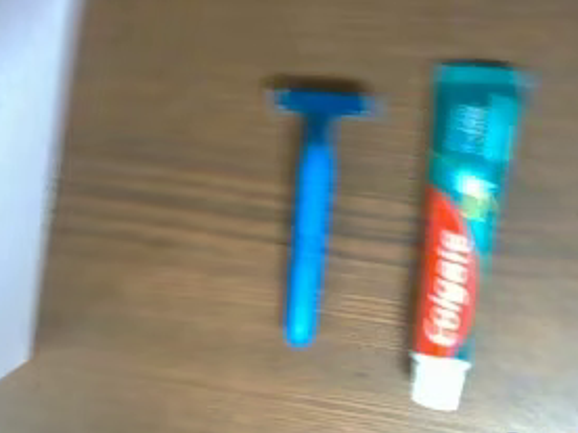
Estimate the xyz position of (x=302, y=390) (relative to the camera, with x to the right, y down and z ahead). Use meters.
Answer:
(0.006, 0.083, 0.326)

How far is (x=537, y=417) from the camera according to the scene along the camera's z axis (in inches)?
12.54

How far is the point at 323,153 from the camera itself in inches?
11.73

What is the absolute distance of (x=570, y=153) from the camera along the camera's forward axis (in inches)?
12.03

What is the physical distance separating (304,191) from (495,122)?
0.083 m

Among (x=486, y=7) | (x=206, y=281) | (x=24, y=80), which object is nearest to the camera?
(x=24, y=80)

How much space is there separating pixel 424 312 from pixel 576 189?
83 millimetres

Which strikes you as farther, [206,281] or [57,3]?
[206,281]

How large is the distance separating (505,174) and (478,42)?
5.8cm

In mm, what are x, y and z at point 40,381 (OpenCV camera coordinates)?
(-128, 86, 337)

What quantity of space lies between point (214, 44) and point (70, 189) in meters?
0.099

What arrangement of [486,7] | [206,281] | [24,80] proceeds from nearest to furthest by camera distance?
1. [24,80]
2. [486,7]
3. [206,281]

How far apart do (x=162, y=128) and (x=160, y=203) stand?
0.036m

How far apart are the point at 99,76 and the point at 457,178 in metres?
0.169

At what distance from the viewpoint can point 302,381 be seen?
1.068 feet

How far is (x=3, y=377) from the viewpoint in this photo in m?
0.338

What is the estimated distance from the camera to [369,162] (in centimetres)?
31.2

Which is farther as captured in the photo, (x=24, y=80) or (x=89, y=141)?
(x=89, y=141)

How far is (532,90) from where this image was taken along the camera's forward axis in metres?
0.304

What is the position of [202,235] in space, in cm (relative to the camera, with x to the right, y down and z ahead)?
(-4.2, 0.9, 32.2)

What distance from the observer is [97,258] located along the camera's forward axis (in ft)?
1.073

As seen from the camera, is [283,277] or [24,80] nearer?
[24,80]

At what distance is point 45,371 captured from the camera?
336mm
